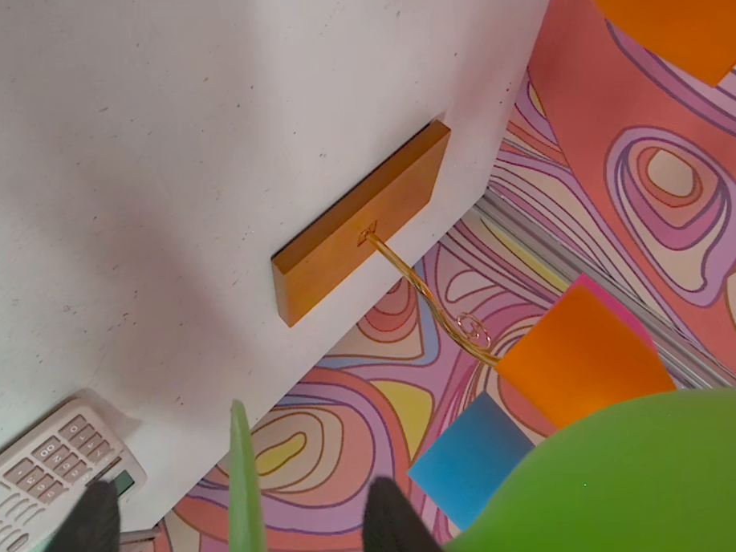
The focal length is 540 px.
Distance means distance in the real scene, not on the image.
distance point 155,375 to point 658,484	40.0 cm
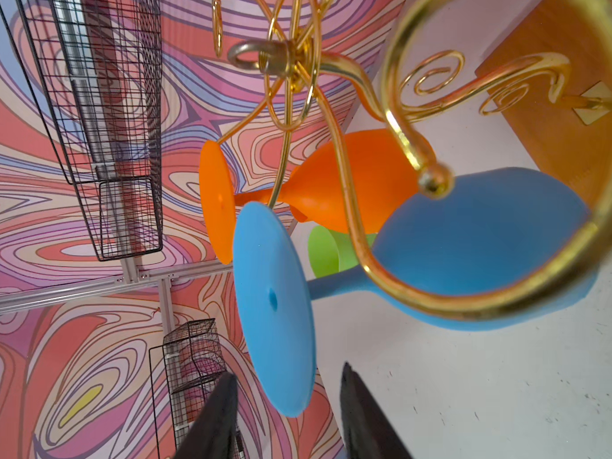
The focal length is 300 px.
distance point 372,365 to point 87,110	65.5 cm
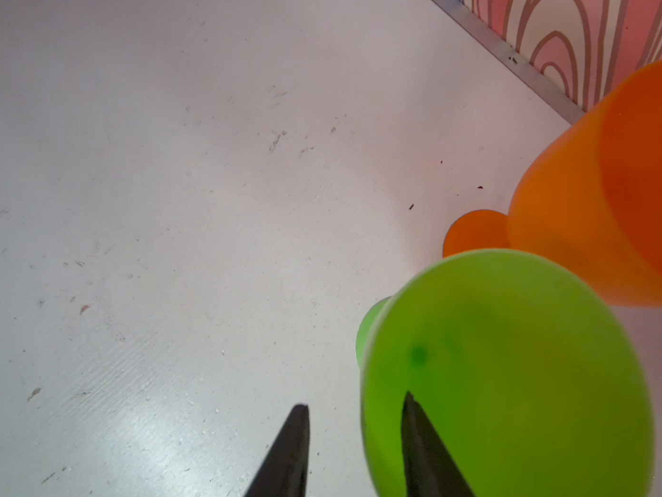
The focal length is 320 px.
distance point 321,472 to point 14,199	32.9 cm
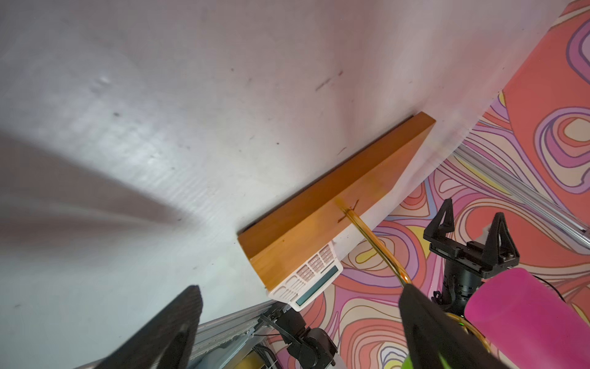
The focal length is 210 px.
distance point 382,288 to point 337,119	76.8 cm
